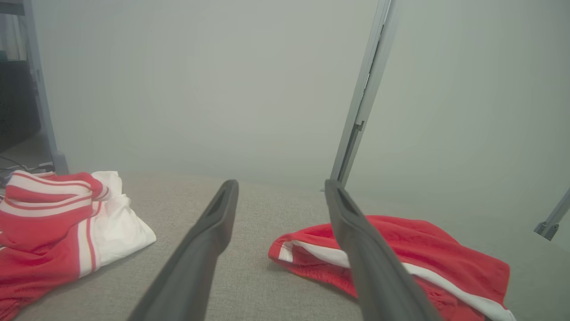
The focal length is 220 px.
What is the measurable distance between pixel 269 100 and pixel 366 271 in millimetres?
669

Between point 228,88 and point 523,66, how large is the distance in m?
0.955

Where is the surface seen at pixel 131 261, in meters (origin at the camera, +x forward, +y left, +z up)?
(0.242, 0.175, -0.102)

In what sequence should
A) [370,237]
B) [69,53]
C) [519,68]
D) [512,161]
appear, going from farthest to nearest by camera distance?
1. [512,161]
2. [519,68]
3. [69,53]
4. [370,237]

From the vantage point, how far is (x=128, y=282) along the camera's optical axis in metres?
0.219

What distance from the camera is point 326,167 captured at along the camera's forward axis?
780 mm

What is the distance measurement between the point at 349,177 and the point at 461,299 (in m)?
0.600

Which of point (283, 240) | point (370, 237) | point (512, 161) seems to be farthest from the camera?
point (512, 161)

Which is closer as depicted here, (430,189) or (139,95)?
(139,95)

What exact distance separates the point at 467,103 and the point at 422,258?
28.29 inches

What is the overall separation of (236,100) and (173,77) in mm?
194

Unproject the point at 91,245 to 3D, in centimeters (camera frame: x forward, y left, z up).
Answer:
(22.4, 20.7, -8.0)

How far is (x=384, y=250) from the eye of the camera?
67mm

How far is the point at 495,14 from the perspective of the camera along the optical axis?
60.4 cm

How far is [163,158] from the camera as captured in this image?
0.733 meters

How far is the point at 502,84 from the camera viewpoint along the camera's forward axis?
68.7cm

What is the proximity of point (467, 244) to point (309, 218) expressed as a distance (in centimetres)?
30.8

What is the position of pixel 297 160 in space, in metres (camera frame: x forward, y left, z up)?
(0.761, -0.042, 0.036)

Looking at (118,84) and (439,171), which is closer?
(118,84)

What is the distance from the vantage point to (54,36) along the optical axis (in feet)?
1.871

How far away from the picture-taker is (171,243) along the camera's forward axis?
275 millimetres

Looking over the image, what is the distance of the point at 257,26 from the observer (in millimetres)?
600
